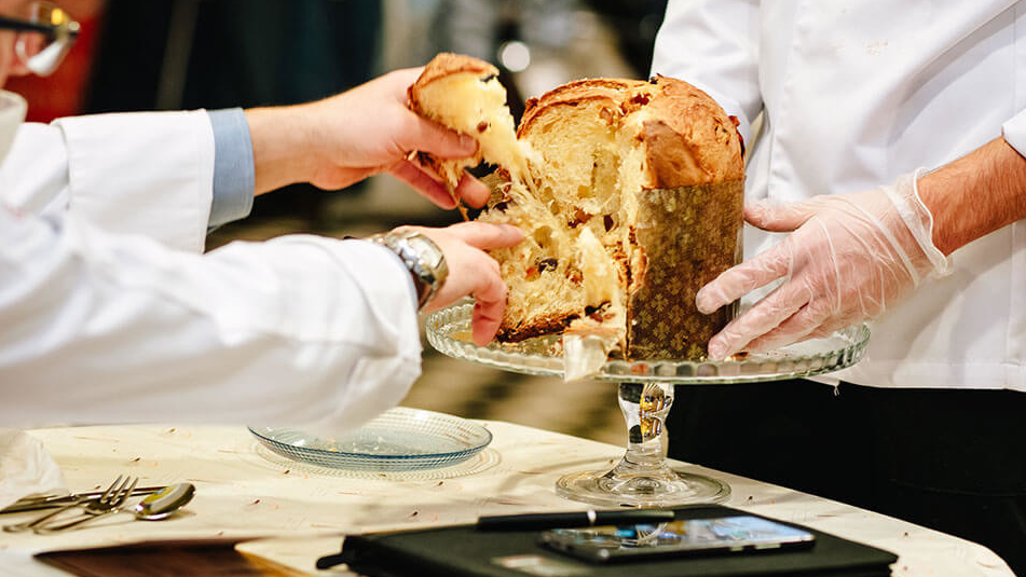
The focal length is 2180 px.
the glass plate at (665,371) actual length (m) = 0.27
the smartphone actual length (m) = 0.15
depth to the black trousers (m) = 1.56
